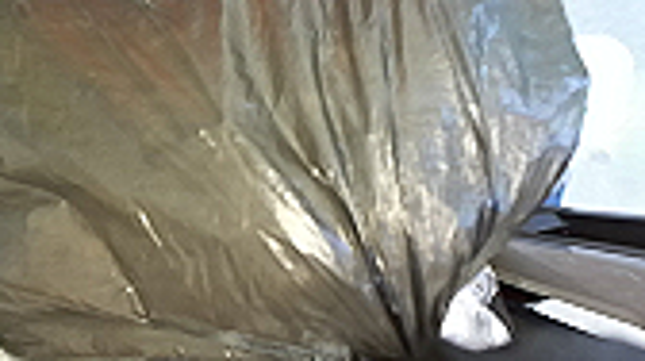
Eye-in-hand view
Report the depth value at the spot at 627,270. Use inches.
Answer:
8.3 in.
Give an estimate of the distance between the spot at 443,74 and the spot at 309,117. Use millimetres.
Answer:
54 mm.
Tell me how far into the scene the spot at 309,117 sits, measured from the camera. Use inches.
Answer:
5.0 in.
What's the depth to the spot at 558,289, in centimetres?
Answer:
24.3 cm.
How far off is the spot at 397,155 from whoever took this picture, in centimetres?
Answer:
12.9 cm.
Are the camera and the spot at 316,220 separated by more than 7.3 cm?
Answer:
Yes.
